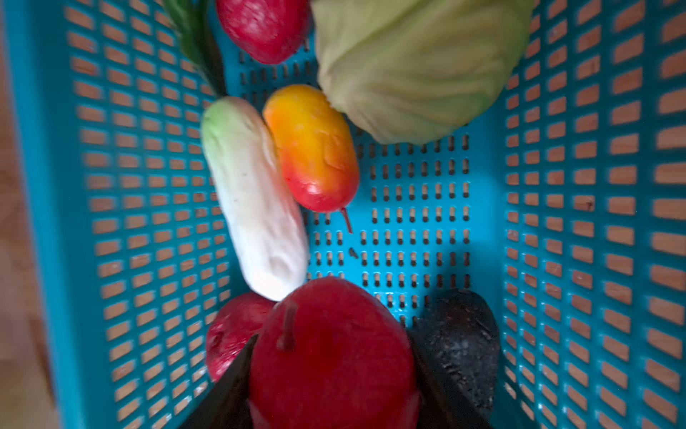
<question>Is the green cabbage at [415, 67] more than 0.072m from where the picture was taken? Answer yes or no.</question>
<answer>Yes.</answer>
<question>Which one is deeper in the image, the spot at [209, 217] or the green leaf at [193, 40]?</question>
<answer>The spot at [209, 217].</answer>
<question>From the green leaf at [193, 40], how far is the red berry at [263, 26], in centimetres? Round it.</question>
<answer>About 4cm.</answer>
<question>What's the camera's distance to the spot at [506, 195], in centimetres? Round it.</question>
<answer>About 15cm.</answer>
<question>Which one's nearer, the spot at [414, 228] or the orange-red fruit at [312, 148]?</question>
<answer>The orange-red fruit at [312, 148].</answer>
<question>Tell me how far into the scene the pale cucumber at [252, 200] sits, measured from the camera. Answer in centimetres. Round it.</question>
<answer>About 15cm.</answer>
